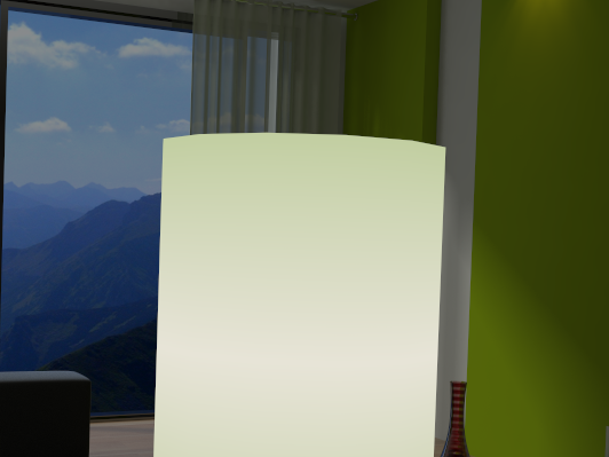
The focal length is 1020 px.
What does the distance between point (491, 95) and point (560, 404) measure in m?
1.65

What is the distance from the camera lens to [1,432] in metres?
3.39

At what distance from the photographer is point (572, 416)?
483 centimetres

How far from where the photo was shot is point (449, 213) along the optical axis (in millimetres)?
5886

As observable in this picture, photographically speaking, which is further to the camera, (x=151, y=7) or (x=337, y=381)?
(x=151, y=7)

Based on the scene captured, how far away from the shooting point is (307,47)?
6.48 metres

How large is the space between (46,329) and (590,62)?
851cm

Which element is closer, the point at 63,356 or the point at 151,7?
the point at 151,7

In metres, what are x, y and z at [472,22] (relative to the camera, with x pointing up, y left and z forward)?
(1.15, -0.93, 5.77)

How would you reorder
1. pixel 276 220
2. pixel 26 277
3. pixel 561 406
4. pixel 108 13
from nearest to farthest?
pixel 276 220
pixel 561 406
pixel 108 13
pixel 26 277

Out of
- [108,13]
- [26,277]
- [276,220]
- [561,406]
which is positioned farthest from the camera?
[26,277]

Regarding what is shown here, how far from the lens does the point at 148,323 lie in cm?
1208

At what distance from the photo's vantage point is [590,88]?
482cm

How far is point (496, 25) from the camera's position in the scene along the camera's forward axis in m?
5.43

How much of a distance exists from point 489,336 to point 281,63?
220 cm

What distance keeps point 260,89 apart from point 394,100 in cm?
82

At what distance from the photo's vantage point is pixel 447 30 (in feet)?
19.6

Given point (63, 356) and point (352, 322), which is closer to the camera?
point (352, 322)

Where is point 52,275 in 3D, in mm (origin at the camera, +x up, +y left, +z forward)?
(-555, 2990, 11875)

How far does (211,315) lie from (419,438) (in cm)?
23

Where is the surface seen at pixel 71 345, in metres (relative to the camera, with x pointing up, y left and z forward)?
(-1.39, 2.78, 11.93)

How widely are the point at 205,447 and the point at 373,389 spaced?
0.16m

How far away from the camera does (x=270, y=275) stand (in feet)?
2.88
